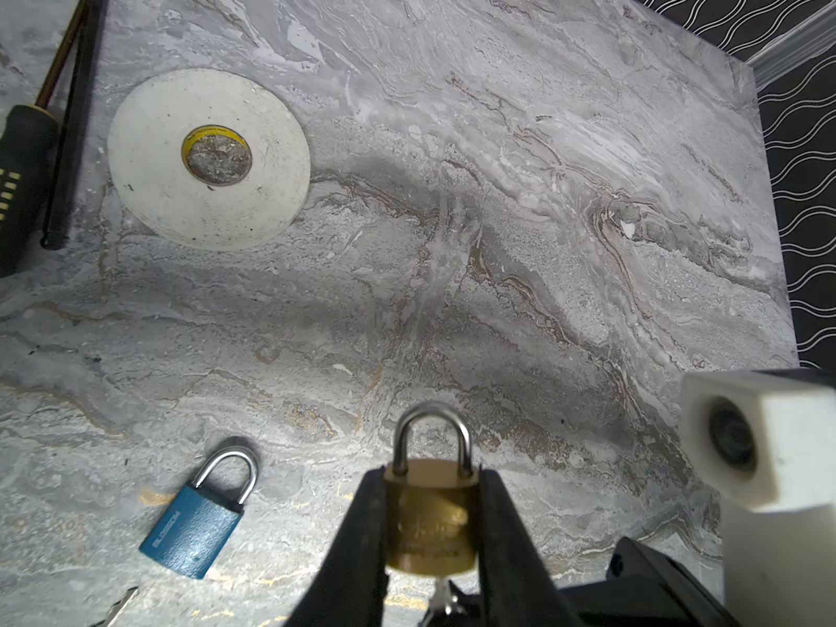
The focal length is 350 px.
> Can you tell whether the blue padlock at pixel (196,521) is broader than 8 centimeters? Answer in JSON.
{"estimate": false}
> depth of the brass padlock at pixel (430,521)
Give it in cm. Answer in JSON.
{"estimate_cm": 7.7}
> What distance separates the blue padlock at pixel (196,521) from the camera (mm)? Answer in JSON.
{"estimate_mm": 197}
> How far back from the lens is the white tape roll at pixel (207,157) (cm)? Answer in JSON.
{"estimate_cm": 23.9}
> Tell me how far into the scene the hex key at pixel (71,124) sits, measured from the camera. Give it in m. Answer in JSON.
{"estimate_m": 0.212}
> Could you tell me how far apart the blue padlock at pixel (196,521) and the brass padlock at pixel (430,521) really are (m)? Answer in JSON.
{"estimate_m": 0.193}
